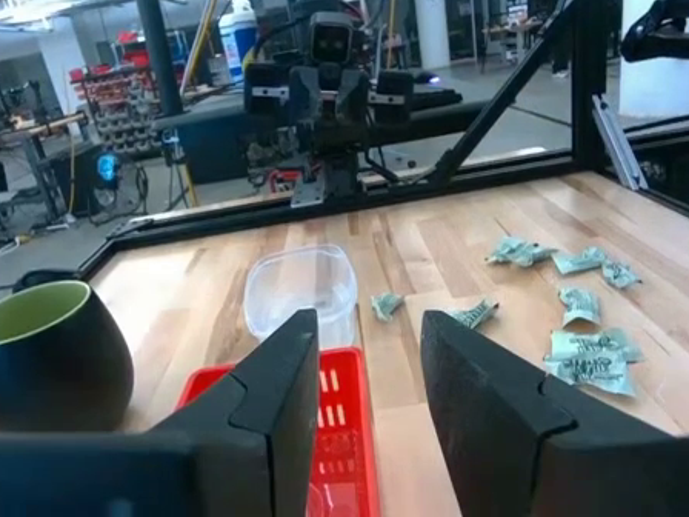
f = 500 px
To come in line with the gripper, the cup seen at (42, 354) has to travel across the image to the right.
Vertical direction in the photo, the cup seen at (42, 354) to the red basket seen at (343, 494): down.
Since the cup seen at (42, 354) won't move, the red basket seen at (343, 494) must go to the left in the image to meet it.
